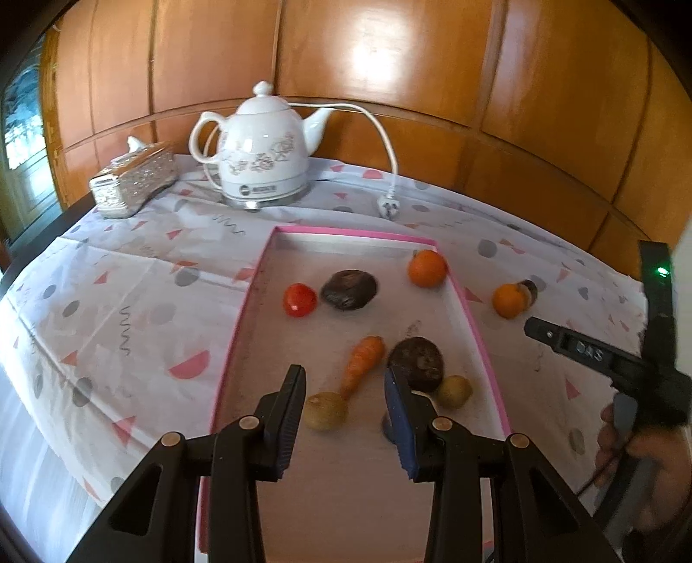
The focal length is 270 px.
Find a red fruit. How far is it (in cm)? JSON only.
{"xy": [299, 298], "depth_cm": 21.5}
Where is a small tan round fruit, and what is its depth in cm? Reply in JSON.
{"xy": [325, 411], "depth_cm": 15.2}
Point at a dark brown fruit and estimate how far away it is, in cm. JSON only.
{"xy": [416, 356], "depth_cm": 18.3}
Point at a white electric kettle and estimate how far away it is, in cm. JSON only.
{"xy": [265, 145], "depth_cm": 31.1}
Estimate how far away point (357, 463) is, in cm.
14.8
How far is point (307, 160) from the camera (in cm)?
37.8
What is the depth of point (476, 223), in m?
0.41
